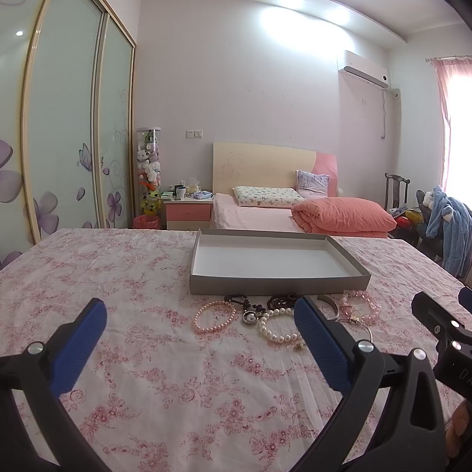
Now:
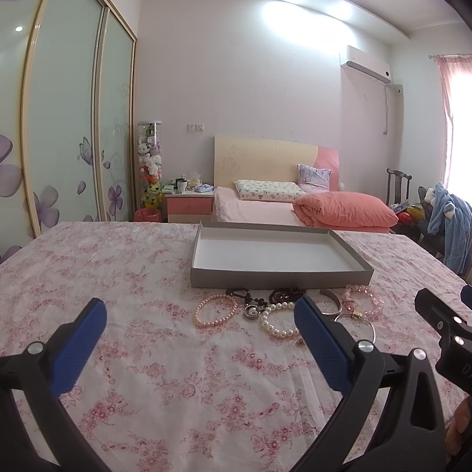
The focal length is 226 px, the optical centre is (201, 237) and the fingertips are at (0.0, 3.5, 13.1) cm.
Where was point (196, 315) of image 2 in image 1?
[195, 321]
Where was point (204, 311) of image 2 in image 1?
[203, 317]
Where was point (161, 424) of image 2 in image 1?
[161, 428]
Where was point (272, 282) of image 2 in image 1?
[271, 288]
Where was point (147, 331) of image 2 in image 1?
[147, 336]
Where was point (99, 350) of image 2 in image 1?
[100, 355]
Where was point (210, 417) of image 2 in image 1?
[209, 421]
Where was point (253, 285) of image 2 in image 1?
[251, 292]
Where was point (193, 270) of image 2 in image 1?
[192, 276]
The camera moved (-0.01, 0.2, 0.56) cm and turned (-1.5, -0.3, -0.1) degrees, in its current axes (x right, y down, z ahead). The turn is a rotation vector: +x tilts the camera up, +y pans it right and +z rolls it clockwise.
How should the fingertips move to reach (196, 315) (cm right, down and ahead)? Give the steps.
Same point in image 1: (195, 321)
Lens distortion: small
With the camera's turn undone = (195, 321) rotated by (1.5, 0.3, 0.1) degrees = (196, 314)
Shift in y = 314 − 315 = -1 px, too small to triangulate
Depth ≈ 28.1 cm
Right of the camera ≈ -0.7 cm
Down from the camera ≈ 10.2 cm
From the fingertips = (right, down, depth) − fingertips = (-0.7, 10.2, 28.1) − (0.0, 3.5, 13.1) = (-0.7, 6.7, 15.0) cm
Between the fingers? no
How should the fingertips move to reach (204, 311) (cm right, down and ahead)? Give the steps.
Same point in image 1: (203, 317)
Lens distortion: small
With the camera's turn undone = (203, 317) rotated by (1.5, 0.3, 0.1) degrees = (204, 310)
Shift in y = 310 − 311 = -1 px, too small to triangulate
Depth ≈ 29.5 cm
Right of the camera ≈ 0.3 cm
Down from the camera ≈ 10.0 cm
From the fingertips = (right, down, depth) − fingertips = (0.3, 10.0, 29.5) − (0.0, 3.5, 13.1) = (0.3, 6.5, 16.4) cm
Between the fingers? no
